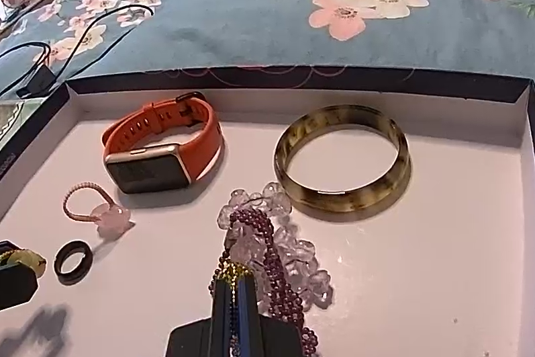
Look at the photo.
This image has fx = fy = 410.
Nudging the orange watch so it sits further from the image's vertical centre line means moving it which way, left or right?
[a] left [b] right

[a]

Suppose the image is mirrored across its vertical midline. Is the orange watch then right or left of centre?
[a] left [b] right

[b]

